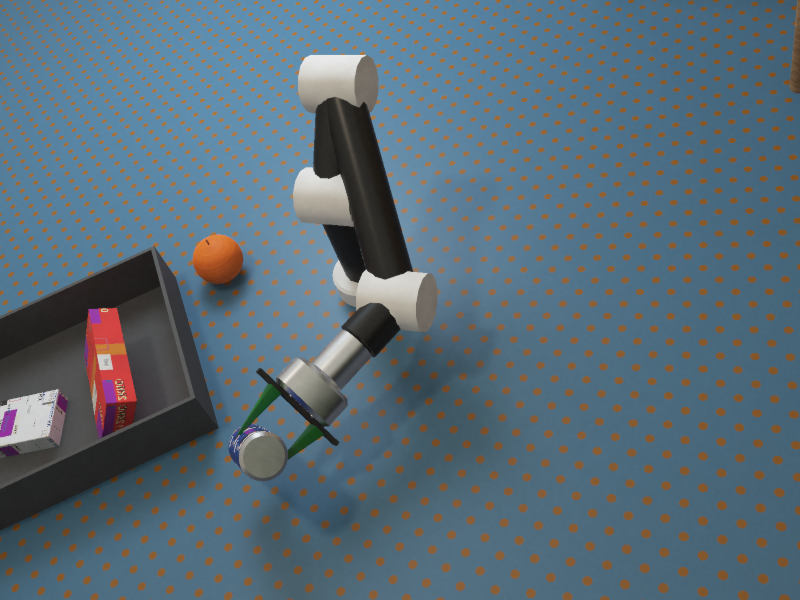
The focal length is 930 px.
Given the can near (258, 453) and the box near (108, 372), the farther one from the lens is the box.
A string stretched from the box near (108, 372) to the can near (258, 453) would measure 1.0 feet.
The actual distance between the spot at pixel (377, 86) and the spot at pixel (200, 435) is close to 1.7 feet.
